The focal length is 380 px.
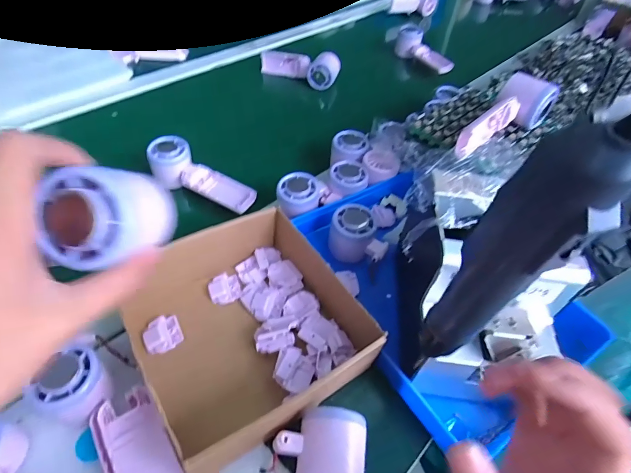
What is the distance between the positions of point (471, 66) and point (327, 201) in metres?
1.149

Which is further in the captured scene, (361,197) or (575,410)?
(361,197)

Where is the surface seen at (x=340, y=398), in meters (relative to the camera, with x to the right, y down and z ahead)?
(0.025, 0.165, 0.389)

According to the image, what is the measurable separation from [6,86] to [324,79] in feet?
1.955

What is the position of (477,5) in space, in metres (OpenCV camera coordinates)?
(0.592, -0.842, 1.388)

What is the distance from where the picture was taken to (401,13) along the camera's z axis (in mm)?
1128

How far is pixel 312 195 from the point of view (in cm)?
50.0

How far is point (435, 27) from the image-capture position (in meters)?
1.539

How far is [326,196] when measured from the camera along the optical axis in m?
0.533

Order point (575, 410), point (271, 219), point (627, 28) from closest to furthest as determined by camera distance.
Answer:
point (575, 410)
point (271, 219)
point (627, 28)

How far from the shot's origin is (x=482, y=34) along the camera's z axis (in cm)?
133.9

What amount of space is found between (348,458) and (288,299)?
0.573ft

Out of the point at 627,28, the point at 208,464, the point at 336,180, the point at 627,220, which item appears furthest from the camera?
the point at 627,28

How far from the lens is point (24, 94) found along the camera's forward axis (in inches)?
27.30

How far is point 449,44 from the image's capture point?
61.73 inches

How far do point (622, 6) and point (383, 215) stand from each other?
133.7 centimetres

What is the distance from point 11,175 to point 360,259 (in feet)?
1.210

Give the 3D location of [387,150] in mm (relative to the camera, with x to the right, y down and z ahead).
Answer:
(104, -124, 546)

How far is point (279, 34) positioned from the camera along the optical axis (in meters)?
1.007

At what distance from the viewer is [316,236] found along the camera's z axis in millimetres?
500

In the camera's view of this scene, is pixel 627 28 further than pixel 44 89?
Yes

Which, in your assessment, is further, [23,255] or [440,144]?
[440,144]

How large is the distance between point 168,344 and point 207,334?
4.0 cm
